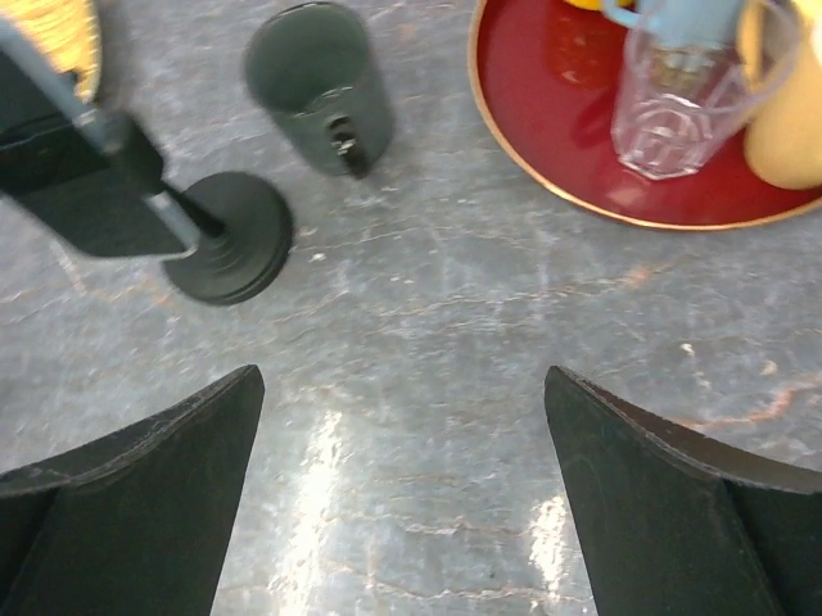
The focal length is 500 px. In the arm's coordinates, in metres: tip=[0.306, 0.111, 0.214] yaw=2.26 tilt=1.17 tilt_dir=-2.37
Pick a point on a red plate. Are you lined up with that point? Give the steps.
Red plate: pixel (543, 57)
Where the gripper would land, going straight down: (463, 425)
Gap right in the picture ~ 0.075 m
Gap up in the picture ~ 0.281 m
Picture right, in the arm's axes = (cos(yaw), sin(yaw)) = (cos(2.26), sin(2.26)) = (-0.636, 0.772)
Picture up, in the arm's axes = (-sin(yaw), cos(yaw)) = (-0.772, -0.636)
Move = gap right * picture right + gap up * picture up = 0.075 * (-0.636, 0.772) + 0.281 * (-0.772, -0.636) = (-0.265, -0.121) m
Goal = tip + move = (0.306, 0.111) + (-0.265, -0.121) = (0.041, -0.010) m
Length of the move = sqrt((-0.265)**2 + (-0.121)**2) = 0.291 m
Lined up (within 0.02 m)? 0.291 >= 0.02, so no
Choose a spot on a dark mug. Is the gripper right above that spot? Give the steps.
Dark mug: pixel (312, 73)
Where the gripper would land, going straight down: (463, 425)
Gap right in the picture ~ -0.104 m
Gap up in the picture ~ 0.268 m
Picture right, in the arm's axes = (cos(yaw), sin(yaw)) = (cos(2.26), sin(2.26)) = (-0.636, 0.772)
Picture up, in the arm's axes = (-sin(yaw), cos(yaw)) = (-0.772, -0.636)
Move = gap right * picture right + gap up * picture up = -0.104 * (-0.636, 0.772) + 0.268 * (-0.772, -0.636) = (-0.141, -0.251) m
Goal = tip + move = (0.306, 0.111) + (-0.141, -0.251) = (0.165, -0.140) m
Length of the move = sqrt((-0.141)**2 + (-0.251)**2) = 0.288 m
Lined up (within 0.02 m)? 0.288 >= 0.02, so no
